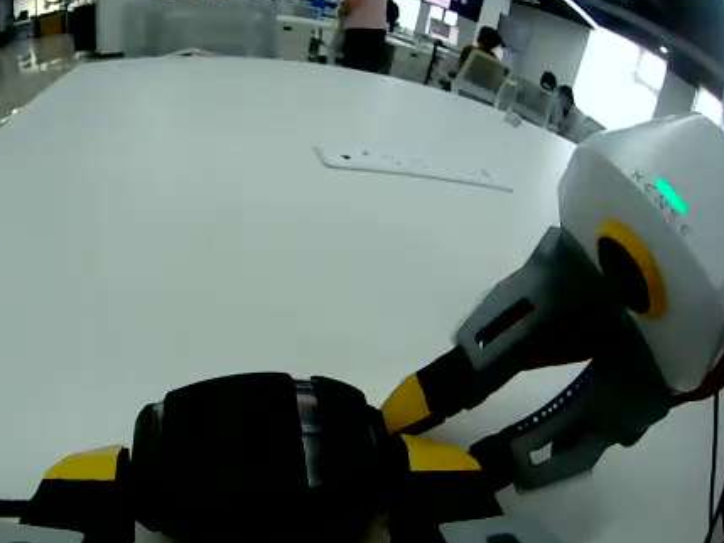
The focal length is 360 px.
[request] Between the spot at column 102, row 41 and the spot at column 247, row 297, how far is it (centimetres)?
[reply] 574.8 cm
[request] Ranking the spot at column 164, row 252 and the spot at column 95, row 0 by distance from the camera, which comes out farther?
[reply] the spot at column 95, row 0
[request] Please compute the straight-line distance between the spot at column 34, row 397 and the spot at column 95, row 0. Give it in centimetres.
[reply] 599.1 cm
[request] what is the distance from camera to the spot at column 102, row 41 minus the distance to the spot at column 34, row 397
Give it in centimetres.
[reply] 321.3 cm
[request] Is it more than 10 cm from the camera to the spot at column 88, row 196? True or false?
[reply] true
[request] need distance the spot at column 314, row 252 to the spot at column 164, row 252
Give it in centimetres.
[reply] 10.8 cm
